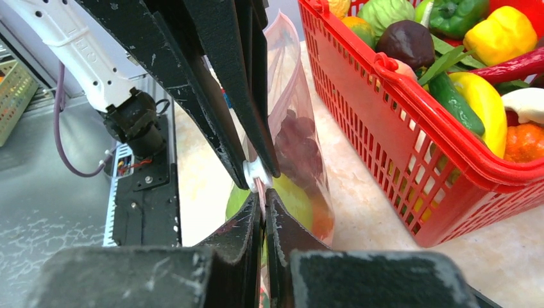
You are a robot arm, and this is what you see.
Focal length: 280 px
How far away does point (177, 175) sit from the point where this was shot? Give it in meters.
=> 0.539 m
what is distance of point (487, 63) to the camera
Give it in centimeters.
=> 40.0 cm
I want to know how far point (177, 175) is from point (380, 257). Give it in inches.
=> 21.4 in
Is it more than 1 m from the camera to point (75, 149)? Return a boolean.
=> false
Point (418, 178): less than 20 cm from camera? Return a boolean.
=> false
